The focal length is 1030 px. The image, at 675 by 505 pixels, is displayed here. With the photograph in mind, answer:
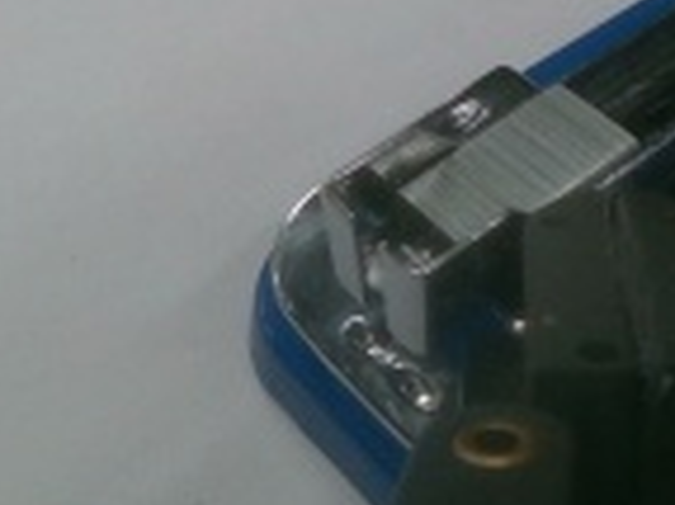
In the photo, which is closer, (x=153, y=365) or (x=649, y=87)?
(x=649, y=87)

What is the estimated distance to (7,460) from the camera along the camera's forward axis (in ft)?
0.436

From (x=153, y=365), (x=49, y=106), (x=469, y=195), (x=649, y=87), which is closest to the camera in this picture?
(x=469, y=195)

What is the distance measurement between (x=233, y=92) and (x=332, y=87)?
0.016 metres

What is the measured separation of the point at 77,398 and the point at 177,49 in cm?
6.3

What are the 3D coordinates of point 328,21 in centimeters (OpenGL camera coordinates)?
(-0.1, 3.9, -17.3)

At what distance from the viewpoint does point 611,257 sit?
84 millimetres

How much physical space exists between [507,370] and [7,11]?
12.9 cm

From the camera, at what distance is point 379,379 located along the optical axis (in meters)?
0.108

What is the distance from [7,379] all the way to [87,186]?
0.105 ft

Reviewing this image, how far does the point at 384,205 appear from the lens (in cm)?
10.1

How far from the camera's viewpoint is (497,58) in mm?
164

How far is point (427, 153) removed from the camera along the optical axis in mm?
103

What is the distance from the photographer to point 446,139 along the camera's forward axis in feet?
0.352

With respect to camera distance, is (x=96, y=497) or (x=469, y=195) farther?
(x=96, y=497)

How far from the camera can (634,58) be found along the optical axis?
11.4 centimetres

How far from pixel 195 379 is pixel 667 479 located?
0.246ft

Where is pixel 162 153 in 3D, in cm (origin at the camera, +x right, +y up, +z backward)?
(-2.5, 1.5, -16.0)

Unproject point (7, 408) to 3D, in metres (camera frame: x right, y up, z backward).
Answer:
(-0.040, -0.019, -0.137)

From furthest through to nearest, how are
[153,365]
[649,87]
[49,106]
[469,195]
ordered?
1. [49,106]
2. [153,365]
3. [649,87]
4. [469,195]

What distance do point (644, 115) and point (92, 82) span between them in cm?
9.6

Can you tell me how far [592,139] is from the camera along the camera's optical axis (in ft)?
0.307

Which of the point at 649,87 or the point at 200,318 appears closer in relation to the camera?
the point at 649,87
